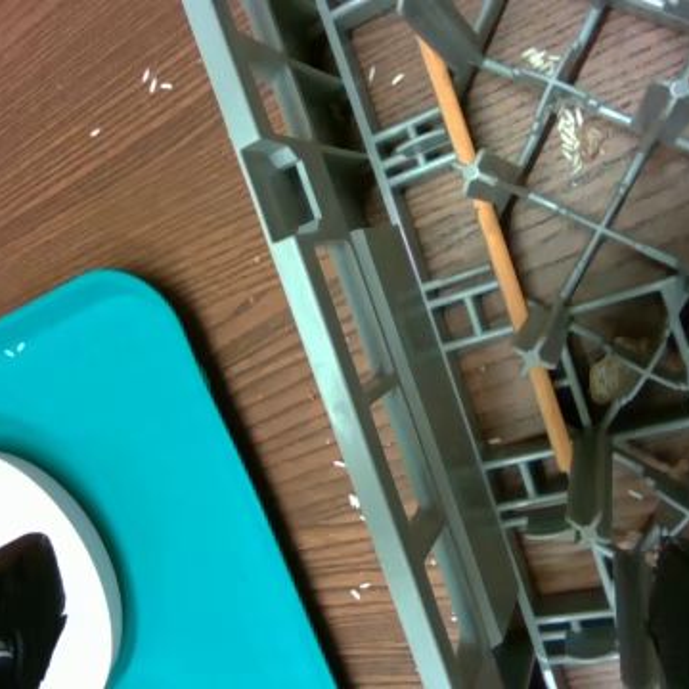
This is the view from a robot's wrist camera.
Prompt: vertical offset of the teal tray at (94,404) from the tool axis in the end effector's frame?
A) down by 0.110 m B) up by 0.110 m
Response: A

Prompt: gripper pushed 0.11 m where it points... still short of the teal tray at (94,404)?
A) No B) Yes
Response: B

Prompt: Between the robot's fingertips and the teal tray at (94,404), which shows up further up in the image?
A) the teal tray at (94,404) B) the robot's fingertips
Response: A

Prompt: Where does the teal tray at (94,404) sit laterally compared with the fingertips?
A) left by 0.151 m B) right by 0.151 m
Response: A

